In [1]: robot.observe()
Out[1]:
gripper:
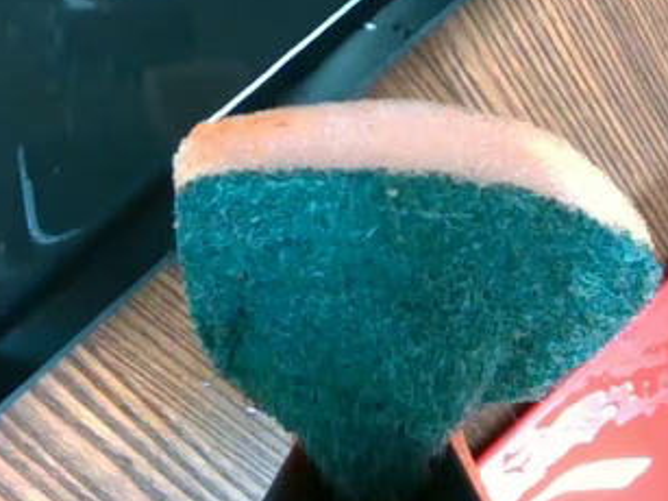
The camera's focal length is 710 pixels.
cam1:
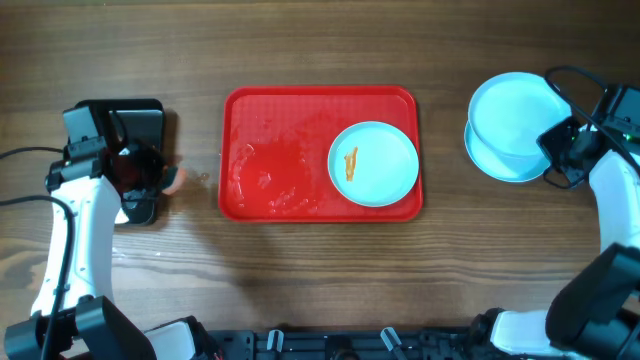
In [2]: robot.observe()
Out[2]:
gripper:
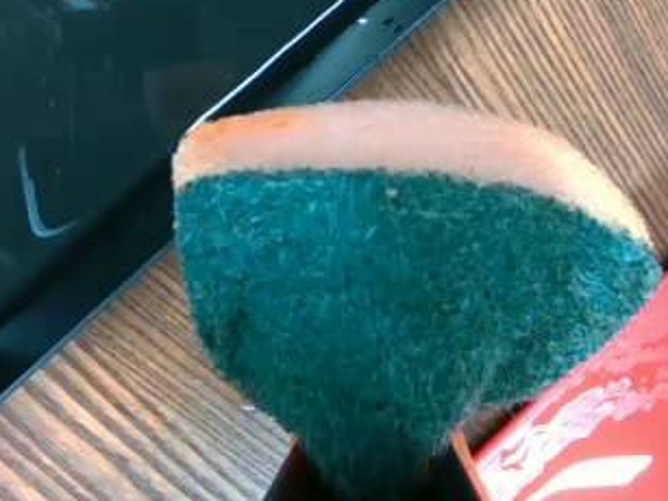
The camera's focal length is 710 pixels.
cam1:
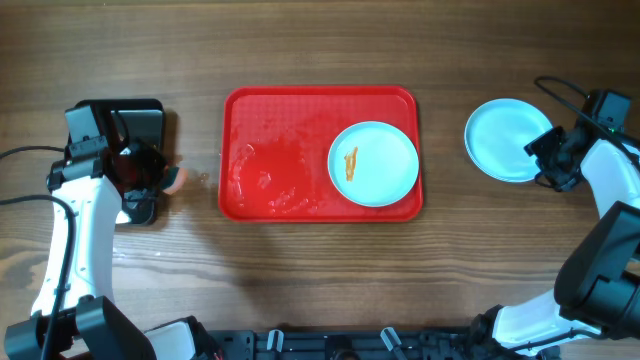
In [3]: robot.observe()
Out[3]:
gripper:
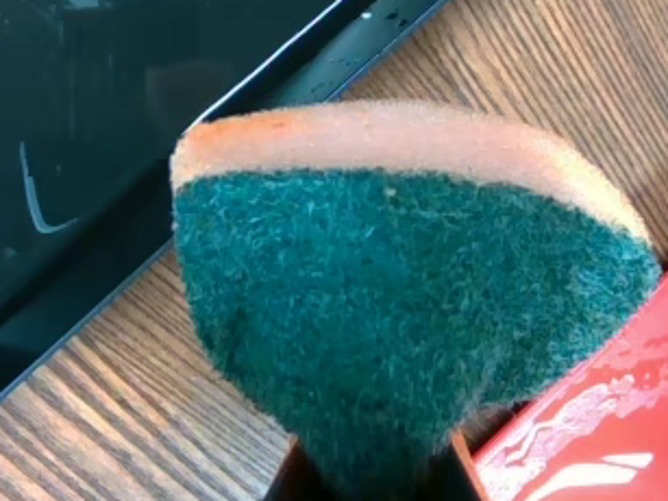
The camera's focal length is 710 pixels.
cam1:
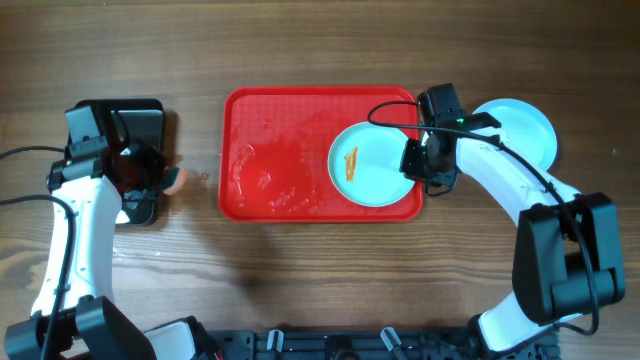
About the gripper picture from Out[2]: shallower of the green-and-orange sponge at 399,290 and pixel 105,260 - The green-and-orange sponge at 399,290
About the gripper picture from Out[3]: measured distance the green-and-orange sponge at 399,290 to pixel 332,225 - 0.009 m
